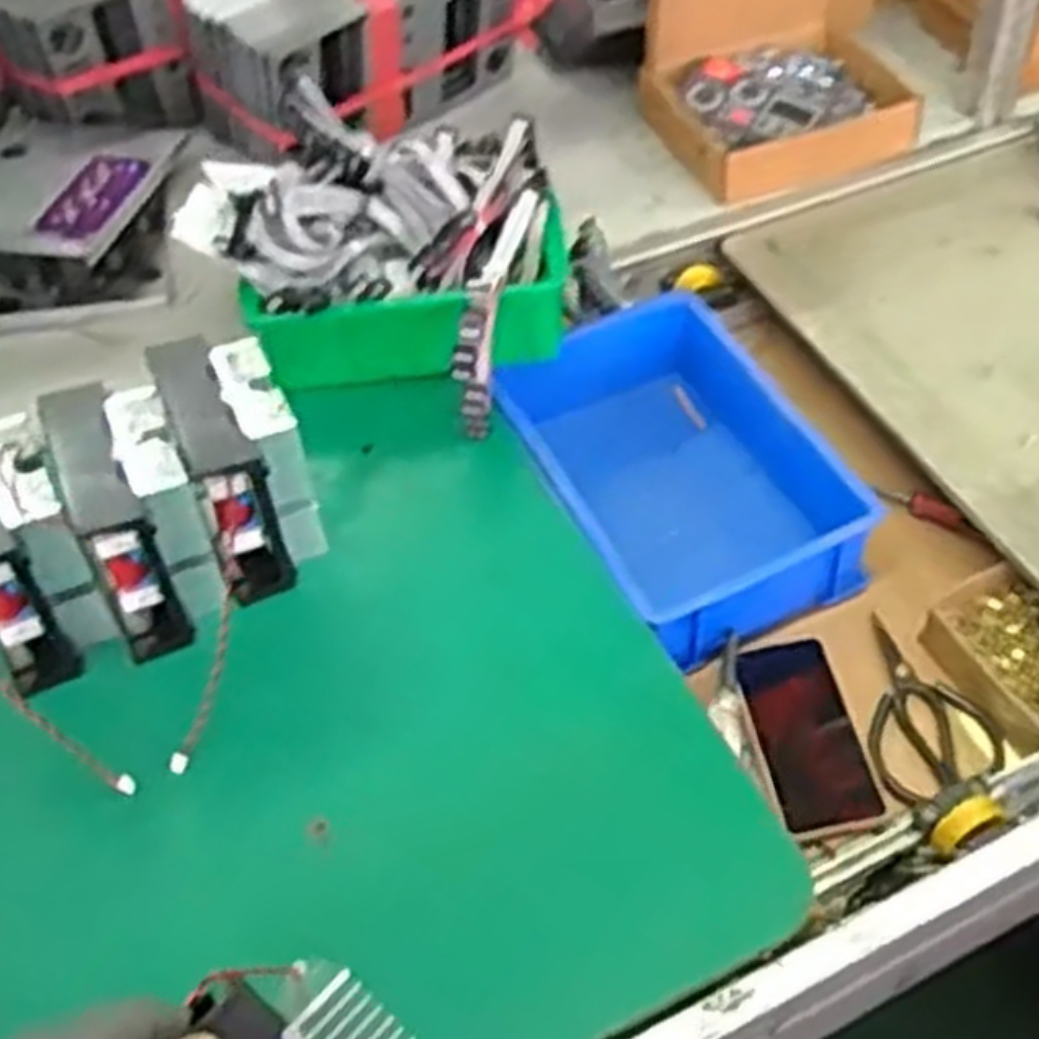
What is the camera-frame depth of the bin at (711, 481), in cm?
98.3
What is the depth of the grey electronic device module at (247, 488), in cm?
84.6
